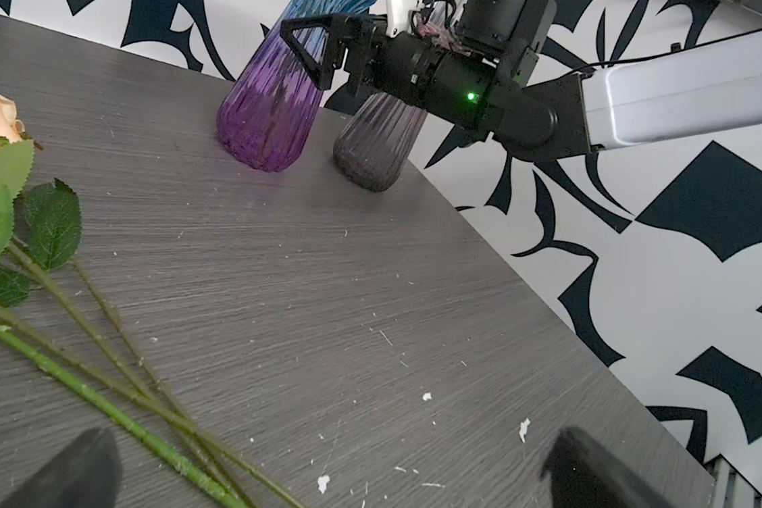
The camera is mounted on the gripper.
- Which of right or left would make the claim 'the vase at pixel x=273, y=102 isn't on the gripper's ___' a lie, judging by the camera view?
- left
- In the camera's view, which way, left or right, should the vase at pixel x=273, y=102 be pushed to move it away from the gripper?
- left
